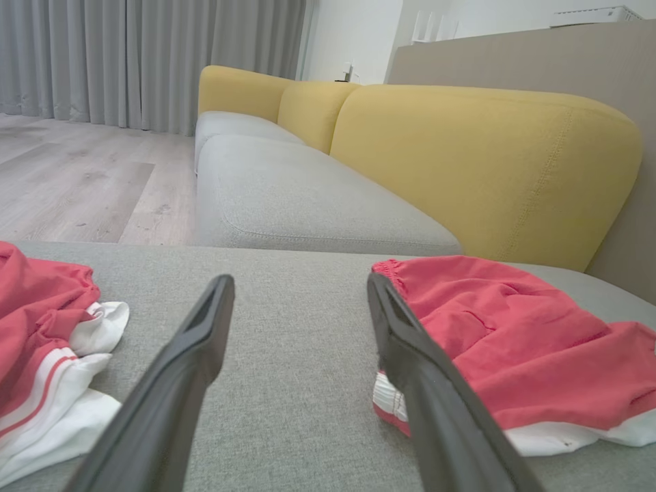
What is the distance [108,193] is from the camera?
1.48m

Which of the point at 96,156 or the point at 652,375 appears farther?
the point at 96,156

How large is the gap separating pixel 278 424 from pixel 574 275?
2.111 ft

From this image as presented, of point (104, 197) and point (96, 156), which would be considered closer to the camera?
point (104, 197)

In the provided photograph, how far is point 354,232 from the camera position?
0.66 meters

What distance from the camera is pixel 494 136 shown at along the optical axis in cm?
79.4

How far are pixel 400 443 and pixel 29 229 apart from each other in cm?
135.2

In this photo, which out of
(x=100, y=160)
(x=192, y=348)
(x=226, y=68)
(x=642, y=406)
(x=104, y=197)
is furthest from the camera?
(x=226, y=68)

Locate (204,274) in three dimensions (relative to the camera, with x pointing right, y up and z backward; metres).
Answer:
(-0.125, -0.029, -0.331)

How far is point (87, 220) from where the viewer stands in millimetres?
1188

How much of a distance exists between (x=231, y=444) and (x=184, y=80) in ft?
12.01

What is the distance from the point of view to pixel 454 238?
788 mm

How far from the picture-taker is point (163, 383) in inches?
2.42

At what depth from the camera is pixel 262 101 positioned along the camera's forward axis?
2.62m

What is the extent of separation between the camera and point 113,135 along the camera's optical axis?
2662 millimetres

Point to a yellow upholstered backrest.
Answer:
[477,157]

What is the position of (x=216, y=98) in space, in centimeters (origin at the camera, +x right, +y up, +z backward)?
(-86.4, 114.2, -256.0)

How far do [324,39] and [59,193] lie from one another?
7.505ft
